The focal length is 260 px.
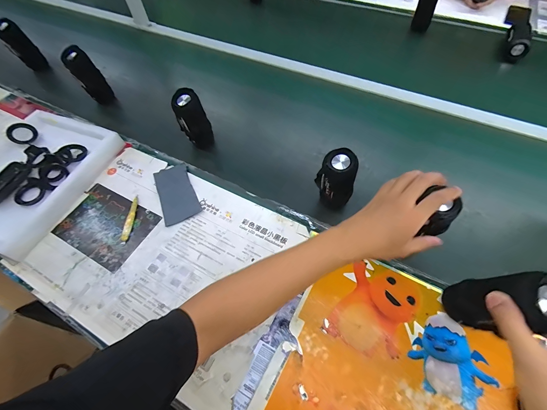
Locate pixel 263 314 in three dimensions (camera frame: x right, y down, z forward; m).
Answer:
(-0.014, 0.154, 0.365)

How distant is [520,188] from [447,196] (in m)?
0.62

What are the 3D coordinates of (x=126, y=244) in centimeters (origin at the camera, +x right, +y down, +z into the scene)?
(-31.6, 8.4, 55.6)

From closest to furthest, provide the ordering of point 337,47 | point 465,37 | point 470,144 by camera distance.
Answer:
point 470,144, point 465,37, point 337,47

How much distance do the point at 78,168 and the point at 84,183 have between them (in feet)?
0.13

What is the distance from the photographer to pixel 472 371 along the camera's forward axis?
0.41m

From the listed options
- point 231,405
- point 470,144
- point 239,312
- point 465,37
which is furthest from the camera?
point 465,37

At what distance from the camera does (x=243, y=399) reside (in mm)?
408

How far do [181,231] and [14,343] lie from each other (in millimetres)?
381

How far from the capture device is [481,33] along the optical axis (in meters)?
1.11

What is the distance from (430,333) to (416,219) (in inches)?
8.82

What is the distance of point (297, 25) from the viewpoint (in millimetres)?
1311

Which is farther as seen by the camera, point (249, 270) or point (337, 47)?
point (337, 47)

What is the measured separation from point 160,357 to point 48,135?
2.524ft

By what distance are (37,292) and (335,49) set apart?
154.9 centimetres

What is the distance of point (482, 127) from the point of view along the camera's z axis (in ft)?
2.63

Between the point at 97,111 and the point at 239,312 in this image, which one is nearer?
the point at 239,312

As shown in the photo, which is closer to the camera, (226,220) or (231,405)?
(231,405)

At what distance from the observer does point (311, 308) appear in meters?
0.47

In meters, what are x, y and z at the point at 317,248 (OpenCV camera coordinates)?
(0.062, 0.062, 0.369)

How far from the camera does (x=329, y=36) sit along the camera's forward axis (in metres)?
1.35

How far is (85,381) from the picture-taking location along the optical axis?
0.25 metres

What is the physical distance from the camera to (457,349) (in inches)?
16.92
